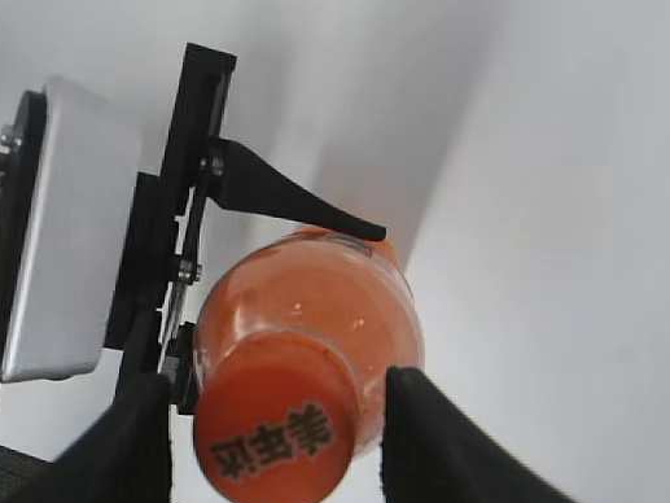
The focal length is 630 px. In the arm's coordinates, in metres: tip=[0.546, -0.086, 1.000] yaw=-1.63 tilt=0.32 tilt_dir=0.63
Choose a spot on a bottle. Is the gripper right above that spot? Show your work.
Bottle: pixel (262, 375)
Where the gripper would land: (277, 420)
Error right in the picture ~ -0.002 m
Error up in the picture ~ 0.012 m
Picture right, in the arm's axes = (cos(yaw), sin(yaw)) = (cos(-1.63), sin(-1.63)) = (-0.059, -0.998)
Picture up, in the arm's axes = (-sin(yaw), cos(yaw)) = (0.998, -0.059)
Move = error right * picture right + error up * picture up = -0.002 * (-0.059, -0.998) + 0.012 * (0.998, -0.059) = (0.012, 0.001) m
New position = tip + move = (0.546, -0.086) + (0.012, 0.001) = (0.558, -0.085) m
Length of the move = sqrt(0.012**2 + 0.001**2) = 0.012 m
Lined up (within 0.02 m)? 0.012 < 0.02, so yes
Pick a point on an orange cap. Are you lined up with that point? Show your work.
Orange cap: pixel (276, 407)
Where the gripper would land: (277, 420)
Error right in the picture ~ 0.002 m
Error up in the picture ~ 0.006 m
Picture right, in the arm's axes = (cos(yaw), sin(yaw)) = (cos(-1.63), sin(-1.63)) = (-0.059, -0.998)
Picture up, in the arm's axes = (-sin(yaw), cos(yaw)) = (0.998, -0.059)
Move = error right * picture right + error up * picture up = 0.002 * (-0.059, -0.998) + 0.006 * (0.998, -0.059) = (0.006, -0.002) m
New position = tip + move = (0.546, -0.086) + (0.006, -0.002) = (0.552, -0.088) m
Length of the move = sqrt(0.006**2 + (-0.002)**2) = 0.006 m
Lined up (within 0.02 m)? 0.006 < 0.02, so yes
